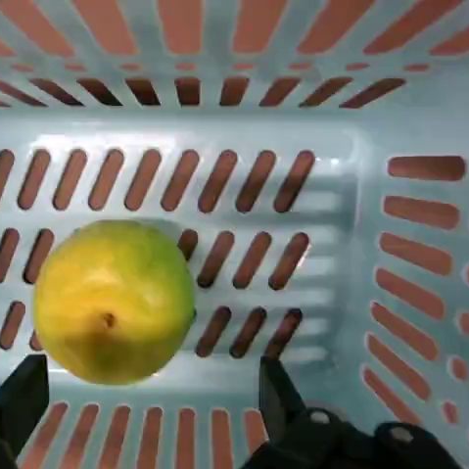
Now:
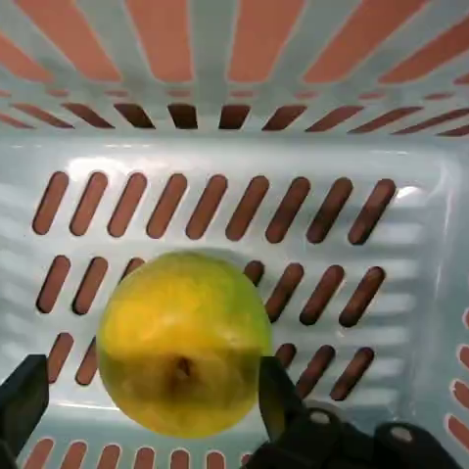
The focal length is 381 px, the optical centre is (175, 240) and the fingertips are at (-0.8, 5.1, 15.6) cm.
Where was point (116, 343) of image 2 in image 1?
[51, 305]
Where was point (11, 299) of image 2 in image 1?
out of view
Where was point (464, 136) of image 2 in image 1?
[364, 107]
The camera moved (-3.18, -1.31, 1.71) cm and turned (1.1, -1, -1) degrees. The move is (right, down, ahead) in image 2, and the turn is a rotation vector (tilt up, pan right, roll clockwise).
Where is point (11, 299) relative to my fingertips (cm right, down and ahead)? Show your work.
In image 1: out of view, so can't triangulate
Depth ≈ 22.5 cm
Right of the camera = (x − centre x) × depth ÷ focal length = (11 − 175) × 22.5 ÷ 381 = -9.7 cm
Down from the camera = (y − centre y) × depth ÷ focal length = (299 − 240) × 22.5 ÷ 381 = 3.5 cm
Offset = (right, down, depth) − fingertips = (-9.7, 3.5, 22.5) − (-0.8, 5.1, 15.6) = (-8.9, -1.6, 6.9) cm
Between the fingers? no
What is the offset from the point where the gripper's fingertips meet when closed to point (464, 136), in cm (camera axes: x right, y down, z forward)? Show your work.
In image 1: (364, 107)
Lens distortion: small
Corrected for the turn = (364, 107) rotated by (-1.1, 1, 1) degrees = (373, 117)
Parallax in x = 373 − 464 = -91 px
Pixels from centre = 373 − 175 = 198 px
Depth = (focal length × move right − pixels from centre × move ahead) ÷ parallax = (381 × (-3.18) − 198 × 1.71) ÷ (-91) = (-1211.58 − 338.58) ÷ (-91) = -1550.16 ÷ (-91) = 17.0 cm
Right of the camera = (x − centre x) × depth ÷ focal length = (464 − 175) × 17.0 ÷ 381 = 12.9 cm
Down from the camera = (y − centre y) × depth ÷ focal length = (136 − 240) × 17.0 ÷ 381 = -4.6 cm
Offset = (right, down, depth) − fingertips = (12.9, -4.6, 17.0) − (-0.8, 5.1, 15.6) = (13.7, -9.7, 1.4) cm
Between the fingers? no
